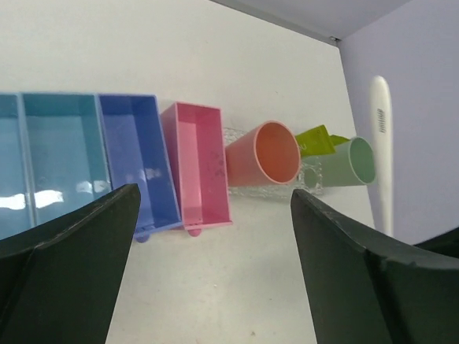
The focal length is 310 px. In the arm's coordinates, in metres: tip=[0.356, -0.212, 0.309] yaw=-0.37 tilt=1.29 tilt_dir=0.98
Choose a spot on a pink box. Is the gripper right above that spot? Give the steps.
Pink box: pixel (191, 127)
Going straight down, the gripper lands at: (79, 233)
Gap right in the picture ≈ 0.139 m
Gap up in the picture ≈ 0.174 m
Picture right, in the arm's axes = (cos(yaw), sin(yaw)) = (cos(-0.37), sin(-0.37)) = (0.932, -0.362)
Picture up, in the arm's axes = (-sin(yaw), cos(yaw)) = (0.362, 0.932)
Move = gap right × picture right + gap up × picture up = 0.139 × (0.932, -0.362) + 0.174 × (0.362, 0.932) = (0.193, 0.112) m
Target = tip + move = (0.356, -0.212) + (0.193, 0.112) = (0.549, -0.100) m
Length of the move = √(0.193² + 0.112²) = 0.223 m
Lined up (within 0.02 m)? 0.223 ≥ 0.02, so no
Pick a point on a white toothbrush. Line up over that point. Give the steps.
White toothbrush: pixel (380, 103)
Going straight down, the gripper lands at: (79, 233)
Gap right in the picture ≈ 0.123 m
Gap up in the picture ≈ 0.078 m
Picture right, in the arm's axes = (cos(yaw), sin(yaw)) = (cos(-0.37), sin(-0.37)) = (0.932, -0.362)
Picture up, in the arm's axes = (-sin(yaw), cos(yaw)) = (0.362, 0.932)
Move = gap right × picture right + gap up × picture up = 0.123 × (0.932, -0.362) + 0.078 × (0.362, 0.932) = (0.143, 0.028) m
Target = tip + move = (0.356, -0.212) + (0.143, 0.028) = (0.499, -0.184) m
Length of the move = √(0.143² + 0.028²) = 0.146 m
Lined up already (within 0.02 m)? 0.146 ≥ 0.02, so no
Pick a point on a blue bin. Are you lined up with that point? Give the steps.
Blue bin: pixel (135, 145)
Going straight down, the gripper lands at: (79, 233)
Gap right in the picture ≈ 0.054 m
Gap up in the picture ≈ 0.124 m
Picture right, in the arm's axes = (cos(yaw), sin(yaw)) = (cos(-0.37), sin(-0.37)) = (0.932, -0.362)
Picture up, in the arm's axes = (-sin(yaw), cos(yaw)) = (0.362, 0.932)
Move = gap right × picture right + gap up × picture up = 0.054 × (0.932, -0.362) + 0.124 × (0.362, 0.932) = (0.095, 0.096) m
Target = tip + move = (0.356, -0.212) + (0.095, 0.096) = (0.451, -0.116) m
Length of the move = √(0.095² + 0.096²) = 0.135 m
Lined up (within 0.02 m)? 0.135 ≥ 0.02, so no
